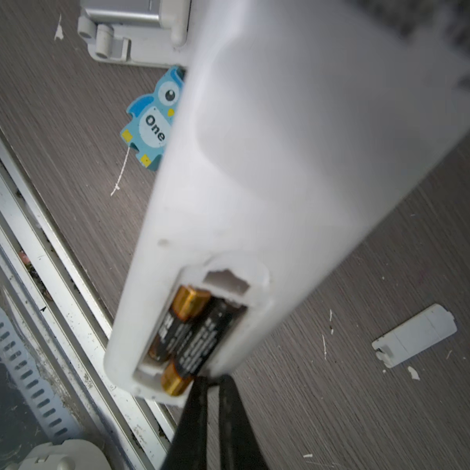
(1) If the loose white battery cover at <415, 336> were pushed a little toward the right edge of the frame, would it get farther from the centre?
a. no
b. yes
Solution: b.
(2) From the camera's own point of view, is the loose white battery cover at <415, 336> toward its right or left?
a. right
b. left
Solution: a.
